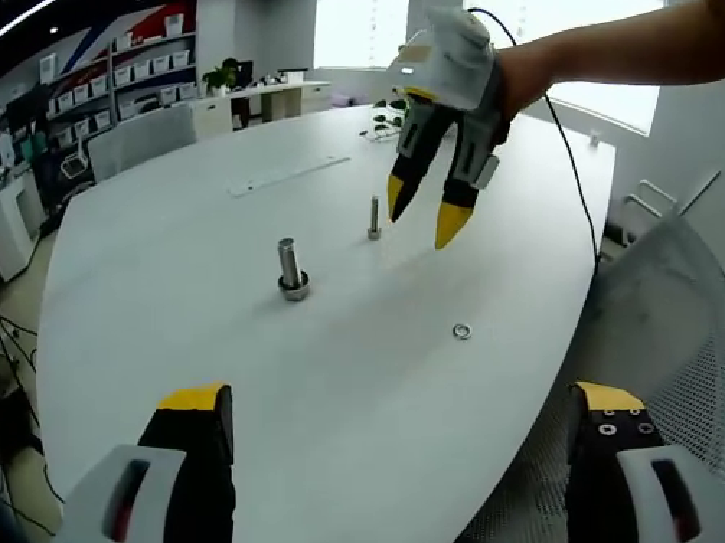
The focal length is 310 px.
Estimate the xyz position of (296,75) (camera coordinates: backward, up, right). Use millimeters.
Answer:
(-3072, 2331, -857)

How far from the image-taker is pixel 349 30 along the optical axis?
285.5 centimetres

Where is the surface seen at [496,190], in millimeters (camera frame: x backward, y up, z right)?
(-571, 166, 275)

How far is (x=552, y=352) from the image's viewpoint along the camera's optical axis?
261 millimetres

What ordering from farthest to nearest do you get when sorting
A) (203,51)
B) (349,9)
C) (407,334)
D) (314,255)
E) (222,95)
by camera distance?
1. (203,51)
2. (349,9)
3. (222,95)
4. (314,255)
5. (407,334)

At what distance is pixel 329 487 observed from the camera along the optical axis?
0.18 m

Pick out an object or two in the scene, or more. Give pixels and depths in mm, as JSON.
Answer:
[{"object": "small bolt", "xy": [375, 216], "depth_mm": 401}]

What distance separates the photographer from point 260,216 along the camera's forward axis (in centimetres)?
47.5

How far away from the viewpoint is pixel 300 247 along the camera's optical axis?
0.41 m

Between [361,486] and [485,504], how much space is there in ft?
0.30

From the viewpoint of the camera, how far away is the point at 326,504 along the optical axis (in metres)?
0.17

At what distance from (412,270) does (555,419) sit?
0.23m

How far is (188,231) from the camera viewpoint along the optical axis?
44.3cm

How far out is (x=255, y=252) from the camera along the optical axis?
39.6 cm

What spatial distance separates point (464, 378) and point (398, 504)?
4.99 inches

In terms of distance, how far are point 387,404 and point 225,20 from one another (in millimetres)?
5105

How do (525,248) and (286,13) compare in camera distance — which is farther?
(286,13)

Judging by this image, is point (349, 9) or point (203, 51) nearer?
point (349, 9)
